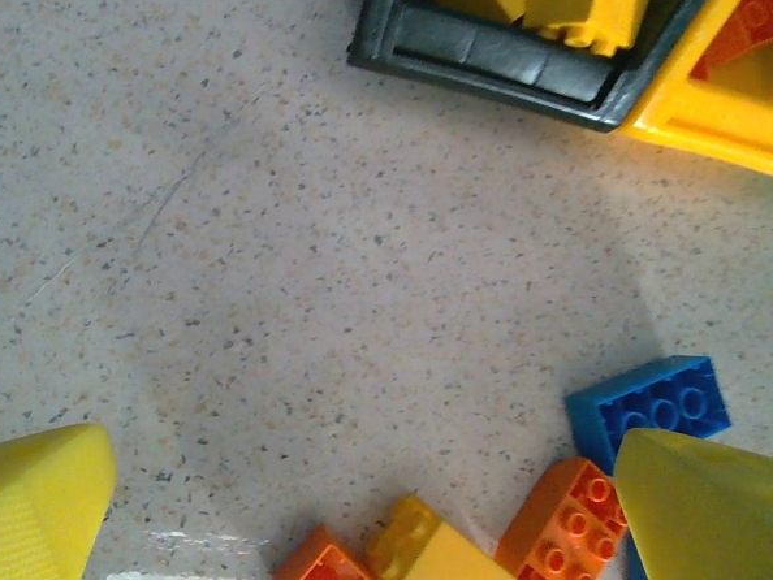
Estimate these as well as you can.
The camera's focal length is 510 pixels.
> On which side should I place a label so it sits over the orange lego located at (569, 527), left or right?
Right.
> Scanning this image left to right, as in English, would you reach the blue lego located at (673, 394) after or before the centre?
After.
